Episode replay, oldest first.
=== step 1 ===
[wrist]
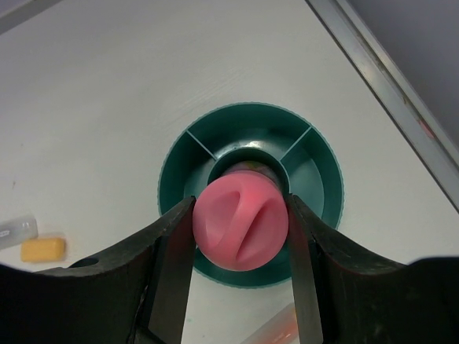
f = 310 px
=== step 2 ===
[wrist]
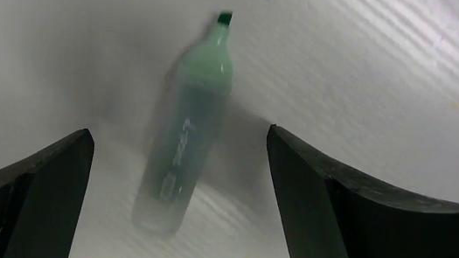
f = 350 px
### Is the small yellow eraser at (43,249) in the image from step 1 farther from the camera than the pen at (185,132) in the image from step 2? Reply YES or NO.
YES

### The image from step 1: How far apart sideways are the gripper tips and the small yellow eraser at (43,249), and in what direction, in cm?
Left by 21.4 cm

